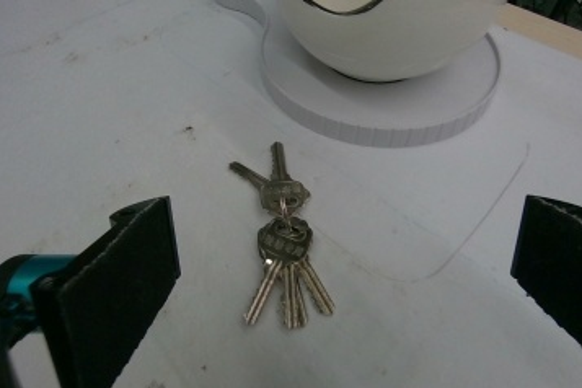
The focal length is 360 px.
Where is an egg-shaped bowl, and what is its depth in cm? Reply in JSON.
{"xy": [385, 31], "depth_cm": 16.8}
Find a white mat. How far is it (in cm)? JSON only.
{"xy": [83, 105], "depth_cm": 23.7}
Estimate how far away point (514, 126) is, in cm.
22.4
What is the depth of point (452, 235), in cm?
18.1
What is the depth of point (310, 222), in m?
0.186
